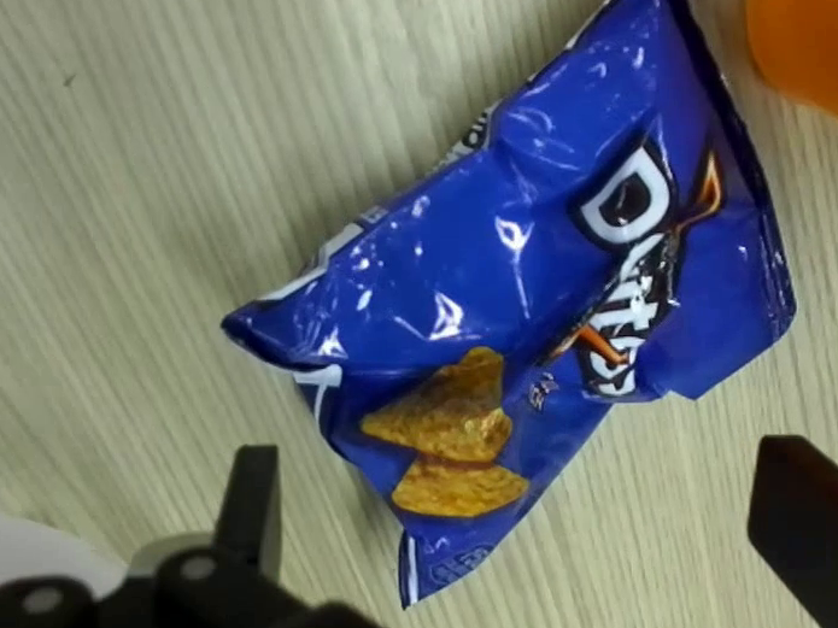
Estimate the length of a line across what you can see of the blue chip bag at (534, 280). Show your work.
Physical size ≈ 13.2 cm
Edge pixels: (325, 438), (742, 124)
Size in pixels = sqrt((742 - 325)^2 + (438 - 124)^2) = 522 px
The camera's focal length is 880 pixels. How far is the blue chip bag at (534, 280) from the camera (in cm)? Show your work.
Distance = focal length * physical size / size in pixels = 880 * 13.2 / 522 = 22.3 cm
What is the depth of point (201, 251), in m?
0.243
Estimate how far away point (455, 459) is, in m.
0.222
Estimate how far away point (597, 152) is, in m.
0.206
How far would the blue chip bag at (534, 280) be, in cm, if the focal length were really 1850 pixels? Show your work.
Distance = focal length * physical size / size in pixels = 1850 * 13.2 / 522 = 46.8 cm
